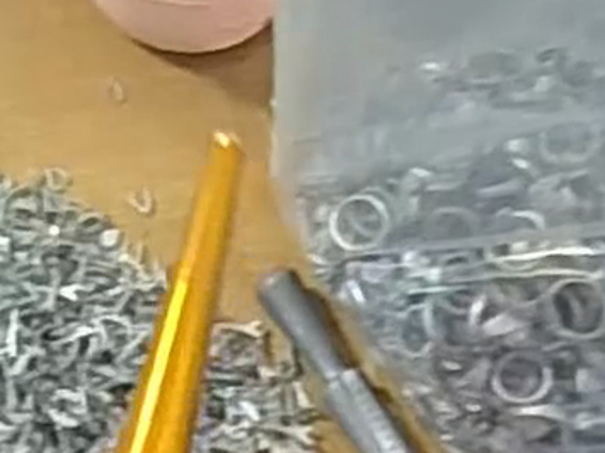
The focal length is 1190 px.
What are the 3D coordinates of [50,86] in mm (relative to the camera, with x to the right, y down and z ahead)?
(-134, -74, 624)

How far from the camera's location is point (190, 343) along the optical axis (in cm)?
35.2

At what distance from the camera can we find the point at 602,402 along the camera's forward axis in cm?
50.4

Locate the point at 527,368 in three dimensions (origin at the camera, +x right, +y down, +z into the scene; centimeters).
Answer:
(9.3, 5.9, 50.6)

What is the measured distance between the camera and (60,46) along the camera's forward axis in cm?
63.4

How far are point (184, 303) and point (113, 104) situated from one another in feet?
0.94

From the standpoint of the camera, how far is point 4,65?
62.6cm

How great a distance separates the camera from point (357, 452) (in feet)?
1.78

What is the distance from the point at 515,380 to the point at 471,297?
44mm

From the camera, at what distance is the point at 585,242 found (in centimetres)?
49.6

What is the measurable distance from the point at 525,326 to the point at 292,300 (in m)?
0.12

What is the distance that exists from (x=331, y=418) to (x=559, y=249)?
132 millimetres

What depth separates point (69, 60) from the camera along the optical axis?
0.63m

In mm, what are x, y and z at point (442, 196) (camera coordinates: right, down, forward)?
(60, -13, 521)

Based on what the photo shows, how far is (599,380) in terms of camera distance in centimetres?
49.7

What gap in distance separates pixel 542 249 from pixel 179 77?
0.23m

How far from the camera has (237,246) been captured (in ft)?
1.91
